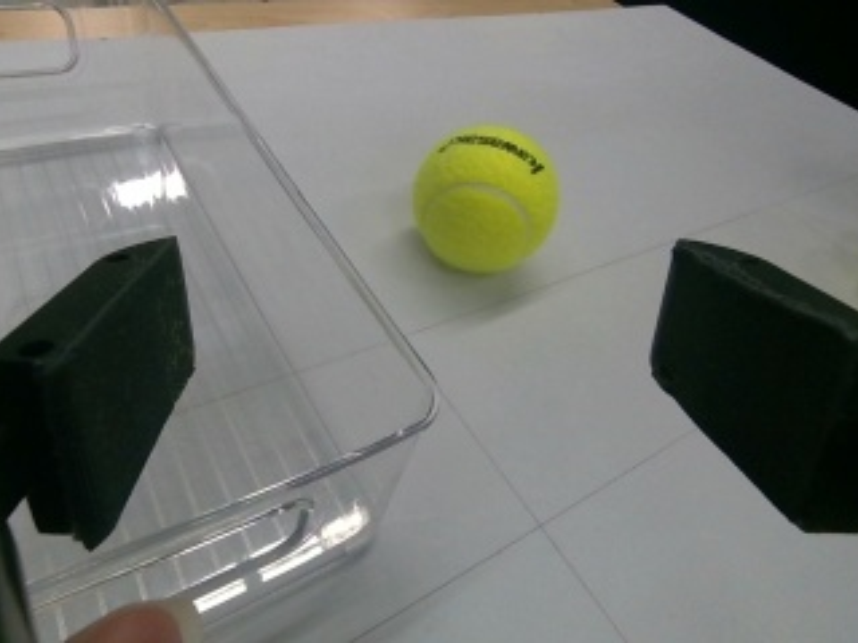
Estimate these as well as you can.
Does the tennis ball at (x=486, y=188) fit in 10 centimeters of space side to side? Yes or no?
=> Yes.
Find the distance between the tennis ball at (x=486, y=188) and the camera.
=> Approx. 23.9 centimeters.
